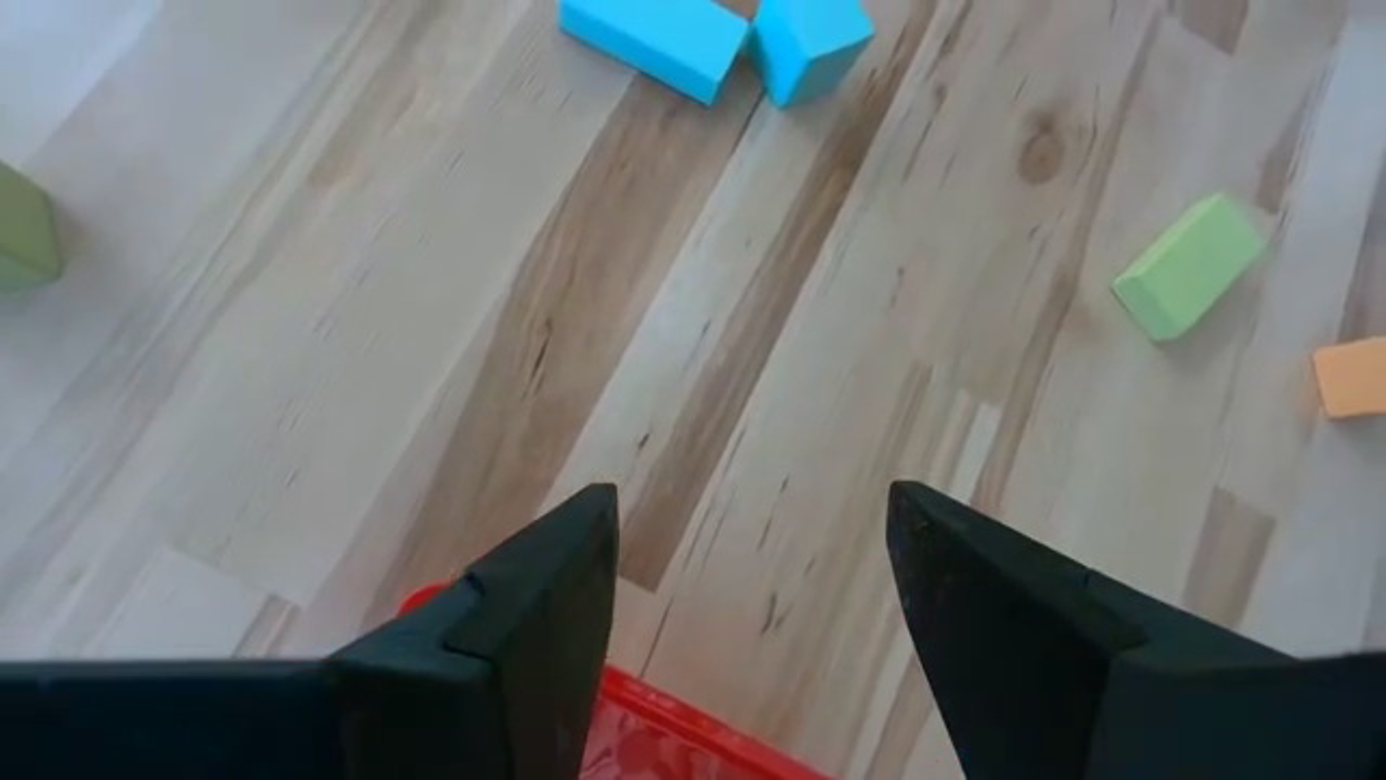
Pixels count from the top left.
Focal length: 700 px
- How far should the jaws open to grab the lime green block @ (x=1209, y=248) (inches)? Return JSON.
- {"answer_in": 1.2}
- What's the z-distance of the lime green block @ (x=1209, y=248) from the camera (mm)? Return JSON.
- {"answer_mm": 275}
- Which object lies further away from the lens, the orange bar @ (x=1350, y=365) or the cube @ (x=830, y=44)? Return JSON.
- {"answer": "orange bar"}
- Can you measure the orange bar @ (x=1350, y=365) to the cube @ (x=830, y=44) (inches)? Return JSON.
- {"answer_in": 9.8}
